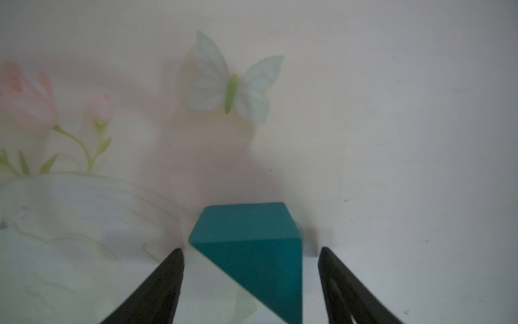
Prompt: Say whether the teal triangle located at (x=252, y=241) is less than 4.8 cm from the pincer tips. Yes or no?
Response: Yes

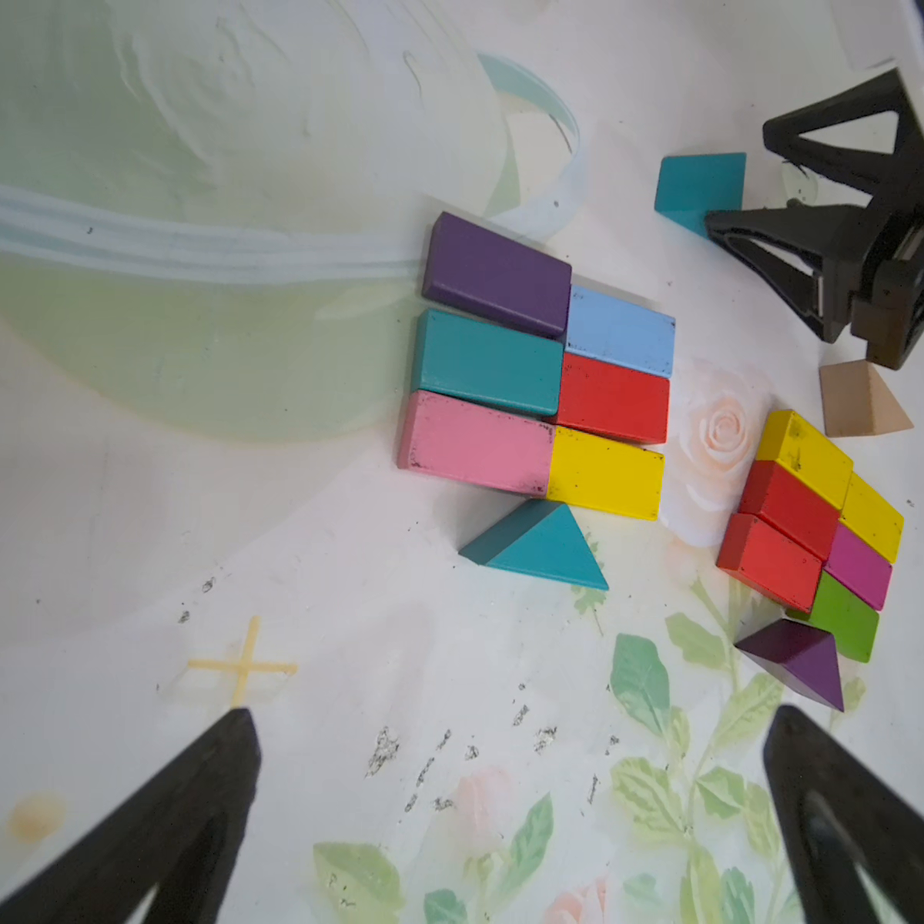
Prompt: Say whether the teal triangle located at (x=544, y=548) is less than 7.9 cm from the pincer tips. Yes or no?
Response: No

